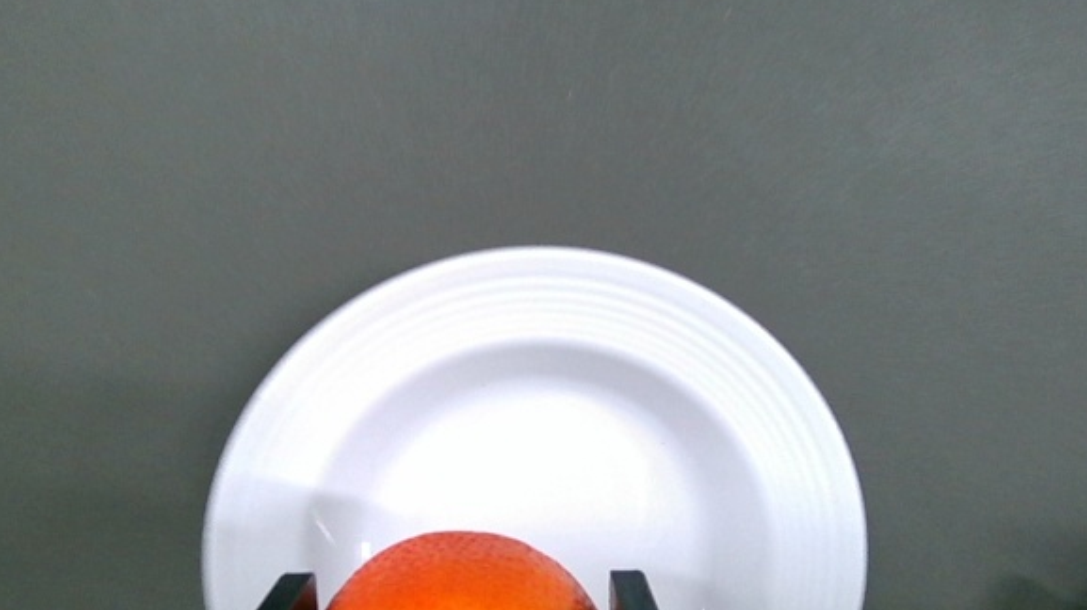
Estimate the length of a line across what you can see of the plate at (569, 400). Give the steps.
Physical size ≈ 20.8 cm
Edge pixels: (234, 432), (860, 489)
Size in pixels = √((860 − 234)² + (489 − 432)²) = 629 px
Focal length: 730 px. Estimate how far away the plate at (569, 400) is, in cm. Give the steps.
Depth = focal length × physical size / size in pixels = 730 × 20.8 / 629 = 24.1 cm
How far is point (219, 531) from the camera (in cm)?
23.5
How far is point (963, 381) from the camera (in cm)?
26.8
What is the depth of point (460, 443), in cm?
25.7
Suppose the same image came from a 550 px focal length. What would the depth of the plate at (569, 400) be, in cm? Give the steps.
Depth = focal length × physical size / size in pixels = 550 × 20.8 / 629 = 18.2 cm
